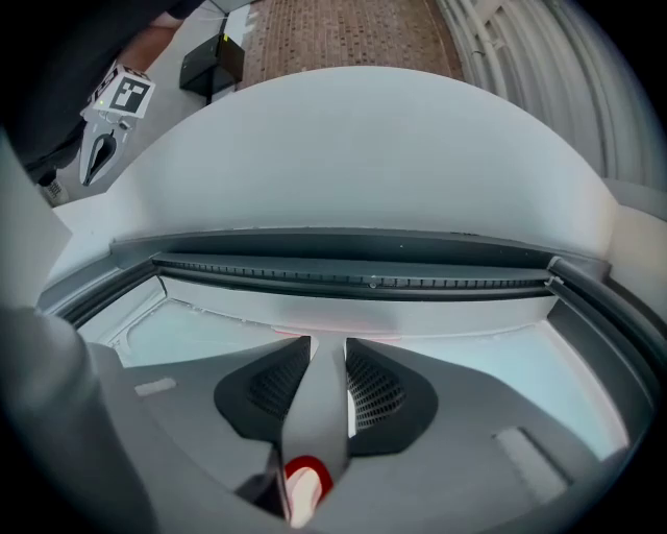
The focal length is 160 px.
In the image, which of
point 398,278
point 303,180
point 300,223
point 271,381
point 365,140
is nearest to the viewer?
point 271,381

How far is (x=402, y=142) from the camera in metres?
0.182

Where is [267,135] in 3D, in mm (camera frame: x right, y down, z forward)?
(-102, -201, 195)

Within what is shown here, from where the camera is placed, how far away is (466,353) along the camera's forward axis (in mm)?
148

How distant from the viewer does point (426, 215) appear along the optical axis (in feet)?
0.729

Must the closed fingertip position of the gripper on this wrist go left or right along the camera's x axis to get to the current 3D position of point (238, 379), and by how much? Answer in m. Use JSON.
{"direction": "left", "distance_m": 0.033}

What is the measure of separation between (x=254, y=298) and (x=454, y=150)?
361mm

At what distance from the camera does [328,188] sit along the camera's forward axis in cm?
22.4

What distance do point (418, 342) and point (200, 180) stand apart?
455mm

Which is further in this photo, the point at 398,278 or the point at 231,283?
the point at 231,283

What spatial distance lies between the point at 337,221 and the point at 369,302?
0.137 metres

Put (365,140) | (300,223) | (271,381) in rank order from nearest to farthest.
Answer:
(271,381)
(365,140)
(300,223)

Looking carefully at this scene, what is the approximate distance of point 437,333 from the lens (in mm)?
173

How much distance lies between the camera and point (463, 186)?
19.2 centimetres

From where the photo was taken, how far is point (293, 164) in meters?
0.213

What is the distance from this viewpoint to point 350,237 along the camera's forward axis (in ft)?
0.628

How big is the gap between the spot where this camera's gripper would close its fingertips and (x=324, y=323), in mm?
85

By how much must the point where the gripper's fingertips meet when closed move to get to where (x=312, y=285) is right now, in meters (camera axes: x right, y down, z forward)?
(-0.017, -0.028, 0.072)

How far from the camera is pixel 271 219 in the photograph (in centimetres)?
25.4

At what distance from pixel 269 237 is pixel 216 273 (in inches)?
3.68

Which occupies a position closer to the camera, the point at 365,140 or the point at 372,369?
the point at 372,369

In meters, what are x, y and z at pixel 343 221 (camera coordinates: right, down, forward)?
(0.016, -0.067, 0.243)

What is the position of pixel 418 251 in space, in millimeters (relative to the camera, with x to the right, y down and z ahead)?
(105, -15, 180)

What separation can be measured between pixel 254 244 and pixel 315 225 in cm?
9.8

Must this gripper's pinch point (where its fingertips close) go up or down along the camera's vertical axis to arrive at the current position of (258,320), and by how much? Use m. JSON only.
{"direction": "down", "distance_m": 0.029}

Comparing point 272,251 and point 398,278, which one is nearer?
point 398,278

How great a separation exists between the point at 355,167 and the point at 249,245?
7.69 inches
